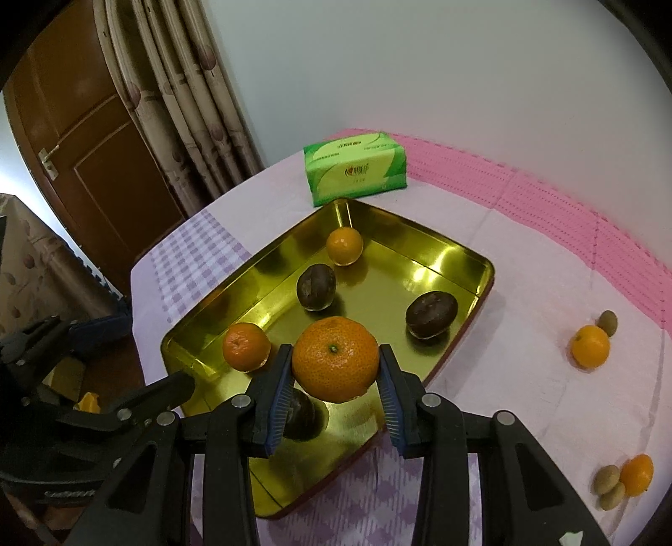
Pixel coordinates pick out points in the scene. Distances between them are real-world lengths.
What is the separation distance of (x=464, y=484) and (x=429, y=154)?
0.465 m

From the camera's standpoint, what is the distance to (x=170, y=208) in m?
1.048

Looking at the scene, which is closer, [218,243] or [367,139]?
[367,139]

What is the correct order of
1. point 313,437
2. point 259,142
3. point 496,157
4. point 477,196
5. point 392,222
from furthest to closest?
1. point 259,142
2. point 496,157
3. point 477,196
4. point 392,222
5. point 313,437

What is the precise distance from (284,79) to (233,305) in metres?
0.720

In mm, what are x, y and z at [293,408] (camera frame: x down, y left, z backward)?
(83, 27, -160)

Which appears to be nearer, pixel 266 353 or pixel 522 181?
pixel 266 353

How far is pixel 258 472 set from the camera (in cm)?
15.1

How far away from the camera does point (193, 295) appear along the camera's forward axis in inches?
11.33

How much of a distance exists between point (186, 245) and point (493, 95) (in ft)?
1.804

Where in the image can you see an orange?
[589,347]

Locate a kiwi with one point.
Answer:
[608,322]

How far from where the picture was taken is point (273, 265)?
0.246m

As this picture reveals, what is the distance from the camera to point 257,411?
2.92 inches

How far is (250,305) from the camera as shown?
0.819 ft

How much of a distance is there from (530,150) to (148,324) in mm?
616

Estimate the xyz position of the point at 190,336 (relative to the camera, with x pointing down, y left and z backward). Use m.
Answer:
(0.047, 0.132, -0.212)

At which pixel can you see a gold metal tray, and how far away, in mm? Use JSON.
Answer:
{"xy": [466, 261], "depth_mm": 188}

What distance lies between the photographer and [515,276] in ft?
0.681

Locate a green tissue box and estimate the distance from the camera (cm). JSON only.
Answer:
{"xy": [355, 167], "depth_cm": 30.3}

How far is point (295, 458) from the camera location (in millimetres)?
156
